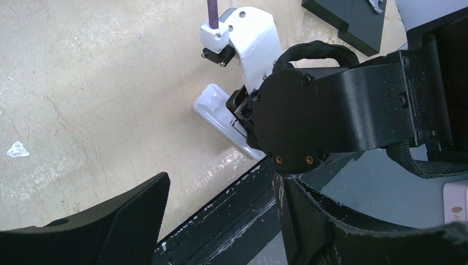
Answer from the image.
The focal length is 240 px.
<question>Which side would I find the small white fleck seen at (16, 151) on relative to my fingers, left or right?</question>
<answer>My answer: left.</answer>
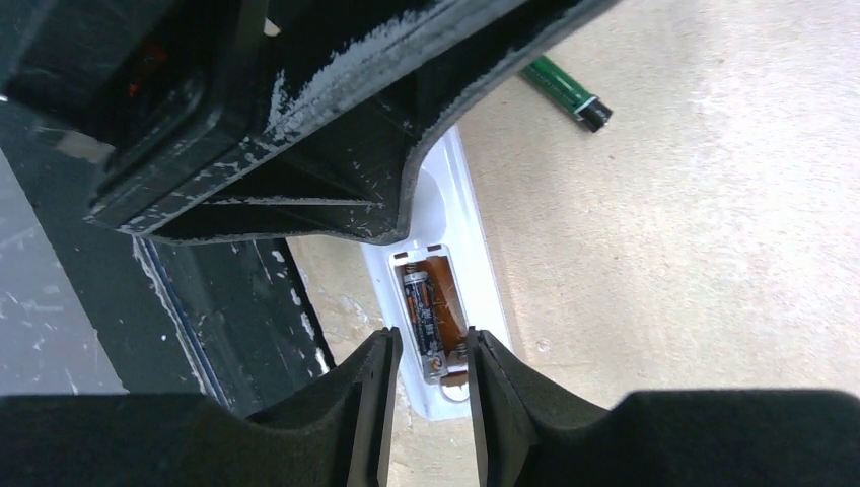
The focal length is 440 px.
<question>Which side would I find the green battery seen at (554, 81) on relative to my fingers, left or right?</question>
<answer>My answer: right.</answer>
